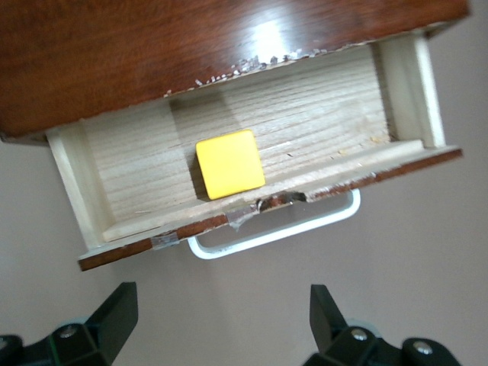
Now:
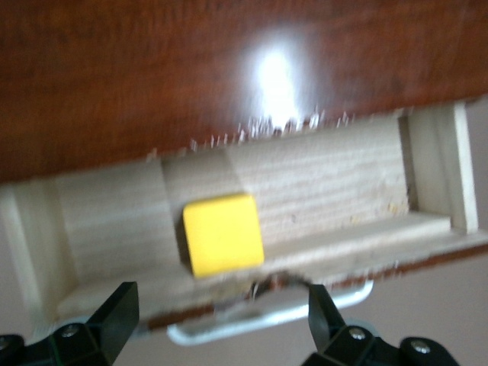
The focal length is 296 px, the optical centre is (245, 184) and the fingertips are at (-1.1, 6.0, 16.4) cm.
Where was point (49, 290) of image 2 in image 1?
[96, 219]
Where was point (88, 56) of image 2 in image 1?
[111, 20]
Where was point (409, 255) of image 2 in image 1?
[383, 167]
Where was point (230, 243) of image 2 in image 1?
[236, 169]
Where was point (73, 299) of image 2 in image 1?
[114, 228]
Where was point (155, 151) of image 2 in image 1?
[169, 92]
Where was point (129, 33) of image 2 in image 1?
out of view
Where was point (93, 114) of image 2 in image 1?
[120, 65]
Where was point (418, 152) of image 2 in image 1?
[393, 88]
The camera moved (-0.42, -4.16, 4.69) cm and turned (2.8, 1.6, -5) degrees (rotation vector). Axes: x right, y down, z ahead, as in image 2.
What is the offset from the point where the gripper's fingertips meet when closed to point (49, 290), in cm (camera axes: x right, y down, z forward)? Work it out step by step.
In image 1: (96, 219)
Lens distortion: small
With the camera's turn undone = (96, 219) rotated by (-2.8, -1.6, 5) degrees = (81, 221)
Parallax in y = 221 - 290 = -69 px
Pixels from centre = 221 - 184 = 37 px
Depth = (focal length * move down - pixels from centre * move ahead) / parallax = (296 * (-4.16) - 37 * 4.69) / (-69) = (-1231.36 - 173.53) / (-69) = -1404.89 / (-69) = 20.4 cm
Right of the camera: about -13.8 cm
Down from the camera: about 7.4 cm
Offset = (right, down, depth) - fingertips = (-13.8, 7.4, 20.4) - (-1.1, 6.0, 16.4) = (-12.7, 1.4, 4.0) cm
Between the fingers? no
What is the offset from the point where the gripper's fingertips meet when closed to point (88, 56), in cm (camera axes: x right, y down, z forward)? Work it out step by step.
In image 1: (111, 20)
Lens distortion: small
With the camera's turn undone = (111, 20) rotated by (-2.8, -1.6, 5) degrees = (119, 25)
Parallax in x = 119 - 88 = 31 px
Pixels from centre = 119 - 245 = -126 px
Depth = (focal length * move right - pixels from centre * move ahead) / parallax = (296 * (-0.42) - (-126) * 4.69) / 31 = (-124.32 - (-590.94)) / 31 = 466.62 / 31 = 15.1 cm
Right of the camera: about -8.2 cm
Down from the camera: about -6.6 cm
Offset = (right, down, depth) - fingertips = (-8.2, -6.6, 15.1) - (-1.1, 6.0, 16.4) = (-7.1, -12.6, -1.3) cm
Between the fingers? no
